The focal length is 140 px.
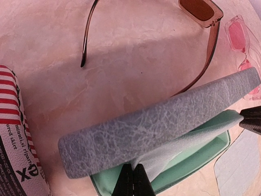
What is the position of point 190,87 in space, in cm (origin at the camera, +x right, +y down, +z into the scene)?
(7.1, -1.3, 16.3)

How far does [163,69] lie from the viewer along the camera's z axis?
15.6cm

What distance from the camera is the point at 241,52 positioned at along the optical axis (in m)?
0.180

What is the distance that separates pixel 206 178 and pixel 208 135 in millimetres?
100

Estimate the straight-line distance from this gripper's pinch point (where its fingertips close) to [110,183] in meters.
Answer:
0.036

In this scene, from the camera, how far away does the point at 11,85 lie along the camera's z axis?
0.297 ft

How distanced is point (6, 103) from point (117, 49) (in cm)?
11.7

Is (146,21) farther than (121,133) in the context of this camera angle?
Yes

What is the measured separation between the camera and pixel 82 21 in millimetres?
137

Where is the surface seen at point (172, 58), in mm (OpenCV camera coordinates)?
(49, -47, 161)

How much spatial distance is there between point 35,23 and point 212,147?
0.824 feet

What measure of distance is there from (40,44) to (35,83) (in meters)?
0.042

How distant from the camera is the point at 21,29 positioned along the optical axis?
117 mm

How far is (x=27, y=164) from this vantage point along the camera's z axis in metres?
0.082

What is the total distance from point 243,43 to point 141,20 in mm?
170

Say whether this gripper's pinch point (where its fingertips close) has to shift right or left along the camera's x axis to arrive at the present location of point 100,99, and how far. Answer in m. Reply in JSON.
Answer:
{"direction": "left", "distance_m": 0.030}

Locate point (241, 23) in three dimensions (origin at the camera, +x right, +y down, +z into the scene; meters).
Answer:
(0.183, -0.124, 0.166)

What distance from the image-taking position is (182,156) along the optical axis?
142mm

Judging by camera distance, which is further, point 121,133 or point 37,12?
point 37,12

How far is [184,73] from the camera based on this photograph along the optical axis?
0.163 m

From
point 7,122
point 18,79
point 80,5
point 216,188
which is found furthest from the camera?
point 216,188

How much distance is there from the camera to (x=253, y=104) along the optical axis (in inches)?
8.04

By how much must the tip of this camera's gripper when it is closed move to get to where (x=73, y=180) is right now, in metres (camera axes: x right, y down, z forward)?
(-0.057, 0.030, 0.023)

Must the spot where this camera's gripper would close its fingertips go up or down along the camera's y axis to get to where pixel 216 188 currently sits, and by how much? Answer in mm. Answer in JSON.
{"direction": "down", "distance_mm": 84}

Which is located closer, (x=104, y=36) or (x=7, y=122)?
(x=7, y=122)

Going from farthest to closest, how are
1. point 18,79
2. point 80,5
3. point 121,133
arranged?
1. point 80,5
2. point 18,79
3. point 121,133

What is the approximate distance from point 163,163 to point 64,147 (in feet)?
0.353
